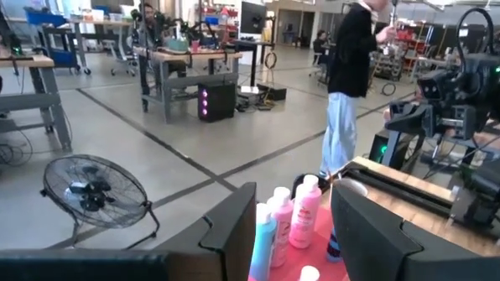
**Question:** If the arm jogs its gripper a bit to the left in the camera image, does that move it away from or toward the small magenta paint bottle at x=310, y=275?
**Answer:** away from

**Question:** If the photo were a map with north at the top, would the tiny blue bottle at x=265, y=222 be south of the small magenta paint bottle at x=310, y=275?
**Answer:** no

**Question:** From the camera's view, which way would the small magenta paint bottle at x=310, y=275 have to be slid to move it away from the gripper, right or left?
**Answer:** right

